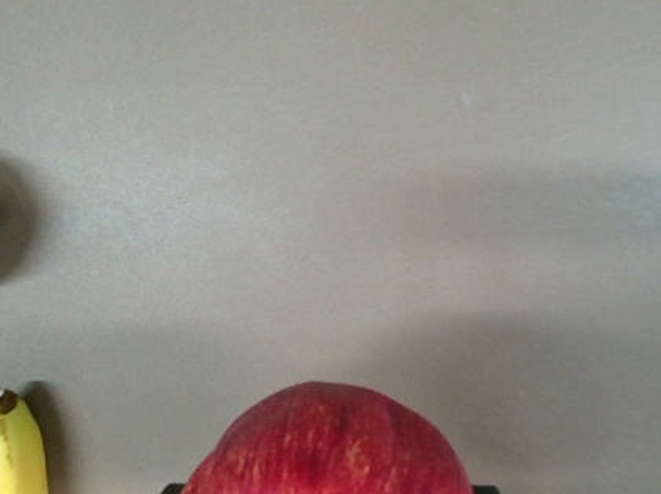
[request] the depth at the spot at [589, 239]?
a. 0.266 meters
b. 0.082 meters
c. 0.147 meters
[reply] a
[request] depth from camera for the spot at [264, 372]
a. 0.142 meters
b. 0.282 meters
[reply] b
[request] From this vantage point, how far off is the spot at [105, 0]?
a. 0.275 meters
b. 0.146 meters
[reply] a
